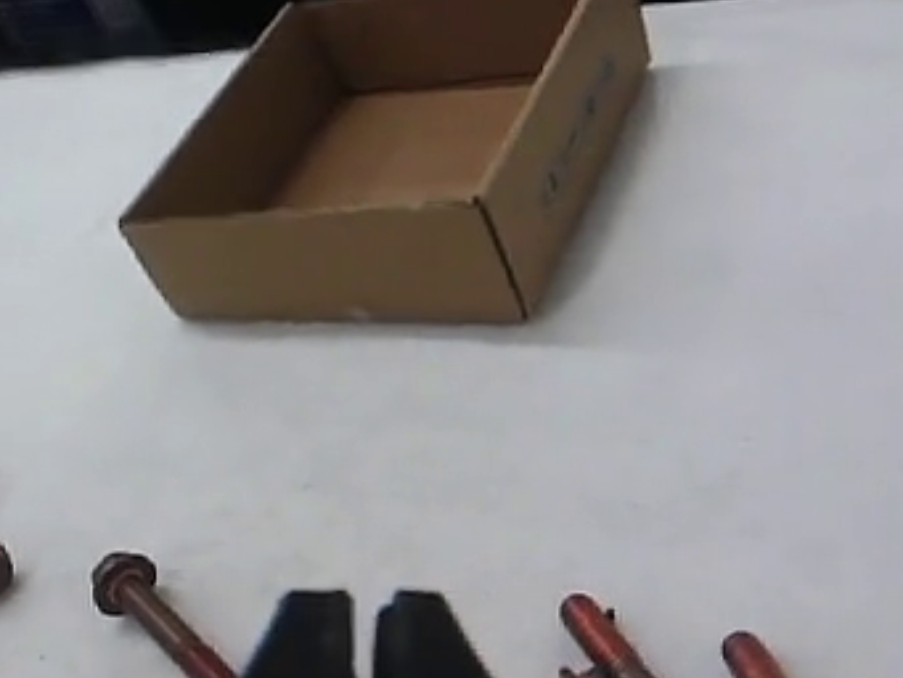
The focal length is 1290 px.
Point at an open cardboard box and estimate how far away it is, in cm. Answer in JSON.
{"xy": [403, 139], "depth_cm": 53.2}
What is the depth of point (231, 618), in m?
0.375
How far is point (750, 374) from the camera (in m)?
0.371
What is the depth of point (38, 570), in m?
0.421
